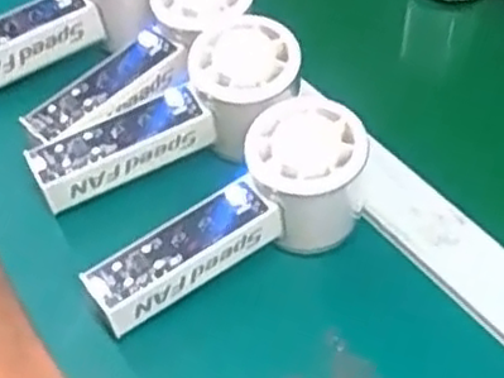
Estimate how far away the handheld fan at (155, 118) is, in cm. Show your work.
Edges: (49, 209), (300, 47)
Physical size ~ 15.8 cm
Apparent size = sqrt((300 - 49)**2 + (209 - 47)**2) = 299 px
Focal length ~ 840 px
Depth = focal length * physical size / apparent size = 840 * 15.8 / 299 = 44.4 cm
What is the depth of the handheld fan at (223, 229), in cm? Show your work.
Edges: (115, 339), (361, 121)
Physical size ~ 15.6 cm
Apparent size = sqrt((361 - 115)**2 + (339 - 121)**2) = 329 px
Depth = focal length * physical size / apparent size = 840 * 15.6 / 329 = 39.8 cm
